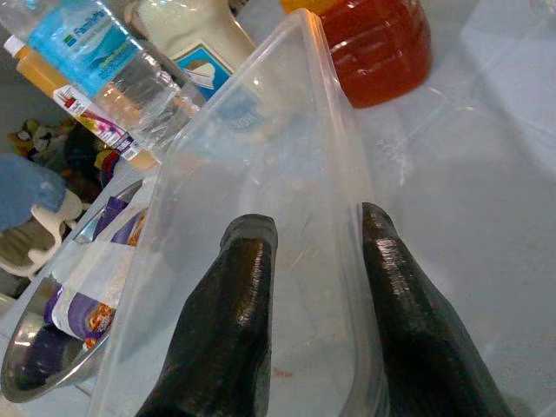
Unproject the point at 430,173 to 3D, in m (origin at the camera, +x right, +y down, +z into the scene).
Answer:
(0.071, -0.015, 0.166)

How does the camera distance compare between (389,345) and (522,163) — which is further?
(522,163)

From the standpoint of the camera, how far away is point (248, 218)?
0.089 metres

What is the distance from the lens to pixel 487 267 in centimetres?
12.6

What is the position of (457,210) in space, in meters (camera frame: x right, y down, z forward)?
(0.074, 0.003, 0.146)

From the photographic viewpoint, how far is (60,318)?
0.870ft

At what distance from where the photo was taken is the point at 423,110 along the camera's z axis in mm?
194

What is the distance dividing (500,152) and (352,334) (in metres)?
0.122

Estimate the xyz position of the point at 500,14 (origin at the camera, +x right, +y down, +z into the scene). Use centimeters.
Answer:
(12.6, -10.7, 20.1)

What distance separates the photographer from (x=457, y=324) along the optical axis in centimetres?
6.3

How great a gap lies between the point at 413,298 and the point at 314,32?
0.127 meters

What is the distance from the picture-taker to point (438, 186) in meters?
0.159

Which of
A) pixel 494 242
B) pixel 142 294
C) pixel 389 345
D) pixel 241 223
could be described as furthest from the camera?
pixel 142 294

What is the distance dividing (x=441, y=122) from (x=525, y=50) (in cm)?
4.9

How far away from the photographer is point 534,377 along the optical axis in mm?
96

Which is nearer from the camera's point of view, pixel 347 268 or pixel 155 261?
pixel 347 268

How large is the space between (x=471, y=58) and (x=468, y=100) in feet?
0.110

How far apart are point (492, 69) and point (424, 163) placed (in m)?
0.061

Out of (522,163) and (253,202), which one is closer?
(522,163)

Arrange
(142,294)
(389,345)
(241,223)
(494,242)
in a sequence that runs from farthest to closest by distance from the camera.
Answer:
(142,294)
(494,242)
(241,223)
(389,345)

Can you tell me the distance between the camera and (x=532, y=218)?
126 mm

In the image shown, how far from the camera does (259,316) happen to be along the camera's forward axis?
0.062 metres

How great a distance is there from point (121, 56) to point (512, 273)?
0.866ft
